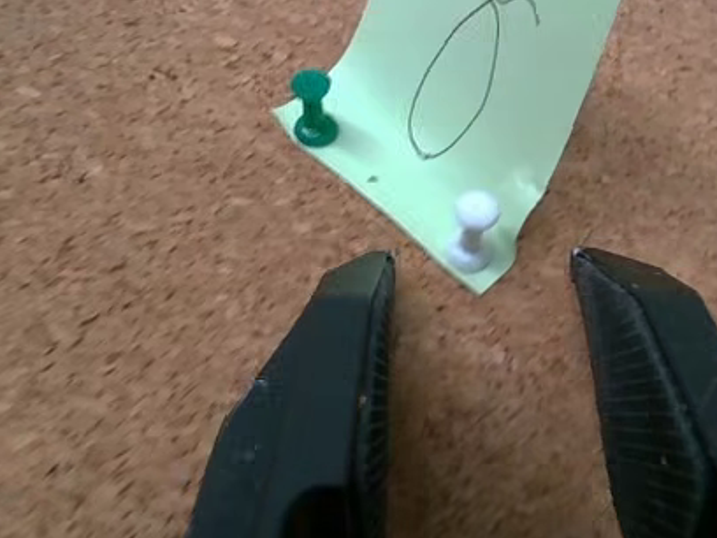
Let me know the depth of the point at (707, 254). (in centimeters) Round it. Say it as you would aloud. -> Eleven centimetres.
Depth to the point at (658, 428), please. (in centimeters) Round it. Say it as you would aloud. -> Seven centimetres.
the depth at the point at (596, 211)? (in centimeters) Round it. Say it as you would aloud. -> Twelve centimetres.
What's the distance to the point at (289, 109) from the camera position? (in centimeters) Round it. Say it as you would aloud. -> Twelve centimetres.
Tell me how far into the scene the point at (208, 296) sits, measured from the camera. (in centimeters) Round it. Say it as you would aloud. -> Eleven centimetres.
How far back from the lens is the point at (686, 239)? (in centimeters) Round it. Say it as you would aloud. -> Eleven centimetres.
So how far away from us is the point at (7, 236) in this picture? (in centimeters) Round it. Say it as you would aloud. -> Eleven centimetres.
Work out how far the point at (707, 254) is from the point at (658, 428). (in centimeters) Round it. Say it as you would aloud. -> Six centimetres.
